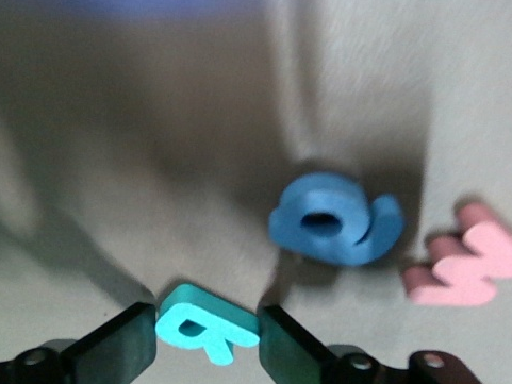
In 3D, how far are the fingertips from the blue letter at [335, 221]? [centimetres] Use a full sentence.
From the end effector fingertips to the blue letter at [335, 221] it is 8.0 centimetres.
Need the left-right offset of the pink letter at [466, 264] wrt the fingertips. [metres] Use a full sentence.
The left/right gap between the gripper fingers and the pink letter at [466, 264] measures 0.075 metres to the right.
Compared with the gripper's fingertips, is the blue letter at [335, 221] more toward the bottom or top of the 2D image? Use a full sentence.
The blue letter at [335, 221] is closer to the top edge than the gripper's fingertips.
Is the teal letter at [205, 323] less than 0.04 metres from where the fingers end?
Yes.
